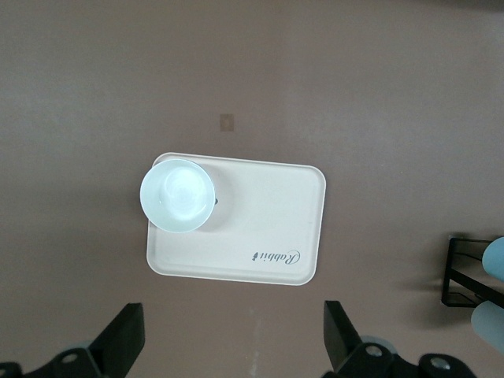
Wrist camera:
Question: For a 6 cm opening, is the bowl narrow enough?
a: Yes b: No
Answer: b

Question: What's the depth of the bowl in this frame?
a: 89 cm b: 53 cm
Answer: b

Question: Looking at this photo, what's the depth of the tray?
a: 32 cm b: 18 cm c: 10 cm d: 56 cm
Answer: d

